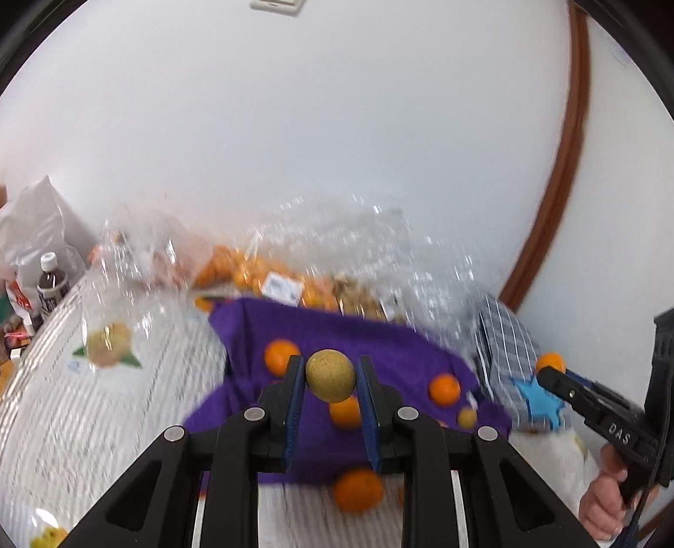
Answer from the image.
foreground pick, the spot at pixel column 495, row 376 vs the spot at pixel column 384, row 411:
the spot at pixel column 384, row 411
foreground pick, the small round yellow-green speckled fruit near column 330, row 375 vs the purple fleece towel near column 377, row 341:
the small round yellow-green speckled fruit
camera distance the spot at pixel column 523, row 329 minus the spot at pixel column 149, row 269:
25 cm
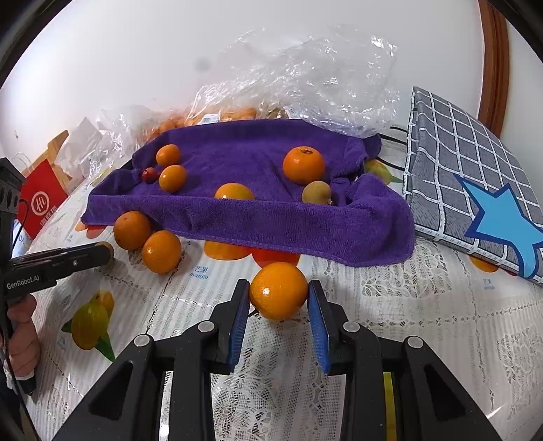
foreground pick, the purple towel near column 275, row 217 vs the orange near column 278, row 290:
the orange
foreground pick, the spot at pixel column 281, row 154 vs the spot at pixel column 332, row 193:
the spot at pixel column 332, row 193
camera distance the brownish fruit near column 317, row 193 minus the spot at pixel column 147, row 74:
-25 cm
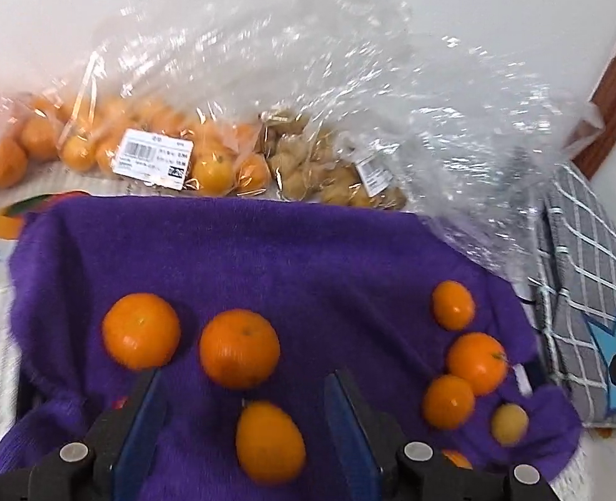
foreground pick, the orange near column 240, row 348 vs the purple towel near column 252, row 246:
the orange
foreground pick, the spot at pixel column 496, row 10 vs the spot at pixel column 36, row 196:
the spot at pixel column 36, row 196
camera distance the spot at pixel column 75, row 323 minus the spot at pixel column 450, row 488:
11 cm
